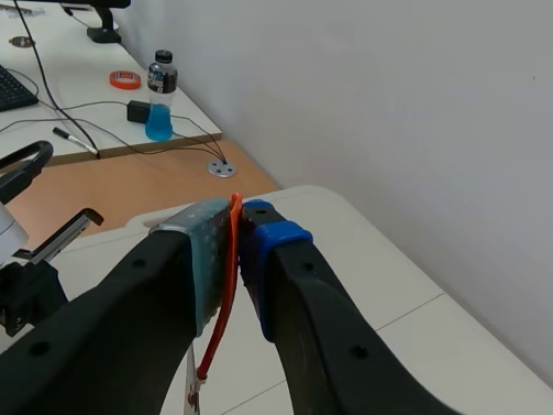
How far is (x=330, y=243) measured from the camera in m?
0.631

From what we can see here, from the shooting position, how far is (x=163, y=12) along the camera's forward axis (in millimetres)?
1335

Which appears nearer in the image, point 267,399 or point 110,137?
point 267,399

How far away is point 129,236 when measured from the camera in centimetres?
54.7

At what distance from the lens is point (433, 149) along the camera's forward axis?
700 millimetres

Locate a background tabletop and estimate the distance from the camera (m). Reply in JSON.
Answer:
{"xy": [50, 119], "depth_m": 1.061}

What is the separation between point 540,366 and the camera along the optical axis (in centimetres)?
63.8

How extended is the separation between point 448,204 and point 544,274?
17.3 centimetres

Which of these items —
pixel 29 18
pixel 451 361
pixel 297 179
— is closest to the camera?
pixel 451 361

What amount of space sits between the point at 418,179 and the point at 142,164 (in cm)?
63.2

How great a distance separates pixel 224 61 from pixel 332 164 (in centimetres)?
44.8

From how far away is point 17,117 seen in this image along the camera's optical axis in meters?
1.036

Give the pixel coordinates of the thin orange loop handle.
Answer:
(225, 296)

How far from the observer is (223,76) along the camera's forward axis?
3.774 feet

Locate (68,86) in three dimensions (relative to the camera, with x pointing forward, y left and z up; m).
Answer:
(1.207, 0.587, 0.342)

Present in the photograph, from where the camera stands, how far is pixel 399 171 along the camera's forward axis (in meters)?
0.768

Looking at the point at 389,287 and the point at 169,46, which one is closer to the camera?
the point at 389,287

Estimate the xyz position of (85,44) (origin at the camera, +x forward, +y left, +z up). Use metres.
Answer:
(1.444, 0.647, 0.551)

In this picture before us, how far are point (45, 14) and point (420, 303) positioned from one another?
166.6cm
